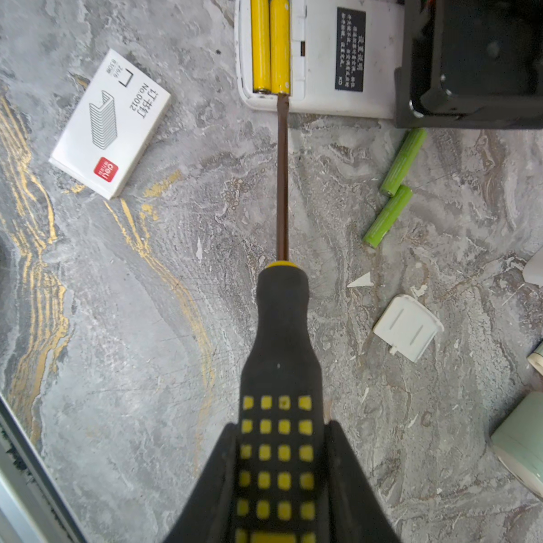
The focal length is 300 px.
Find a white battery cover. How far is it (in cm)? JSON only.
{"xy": [407, 327], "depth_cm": 22.7}
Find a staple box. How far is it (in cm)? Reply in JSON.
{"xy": [110, 125], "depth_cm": 14.3}
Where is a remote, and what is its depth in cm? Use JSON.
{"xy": [319, 71], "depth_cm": 16.4}
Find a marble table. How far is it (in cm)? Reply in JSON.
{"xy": [147, 306], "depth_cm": 17.7}
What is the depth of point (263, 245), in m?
0.189
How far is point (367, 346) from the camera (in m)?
0.223
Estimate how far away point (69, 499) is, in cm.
18.4
